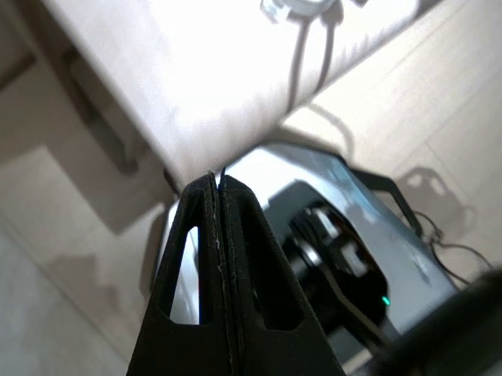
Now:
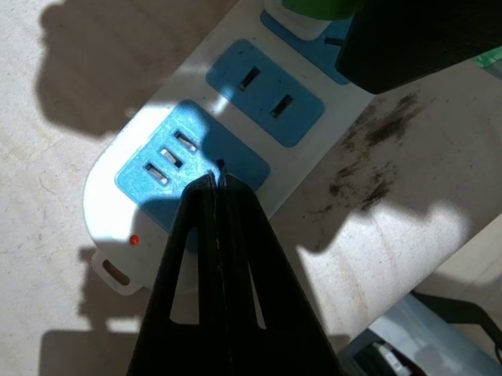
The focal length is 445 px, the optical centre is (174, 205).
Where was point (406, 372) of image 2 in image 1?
[335, 231]
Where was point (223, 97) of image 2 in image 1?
out of view
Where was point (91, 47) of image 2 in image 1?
out of view
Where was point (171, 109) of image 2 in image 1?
out of view
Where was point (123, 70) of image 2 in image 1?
out of view
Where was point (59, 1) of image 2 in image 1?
out of view
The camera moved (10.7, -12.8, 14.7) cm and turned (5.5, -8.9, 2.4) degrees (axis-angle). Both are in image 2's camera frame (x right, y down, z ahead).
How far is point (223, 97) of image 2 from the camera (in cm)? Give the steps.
Match in image 1: out of view, so can't triangulate
Estimated depth ≈ 13.9 cm
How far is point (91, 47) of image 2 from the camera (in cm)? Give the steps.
Match in image 1: out of view, so can't triangulate
Estimated depth ≈ 17.2 cm
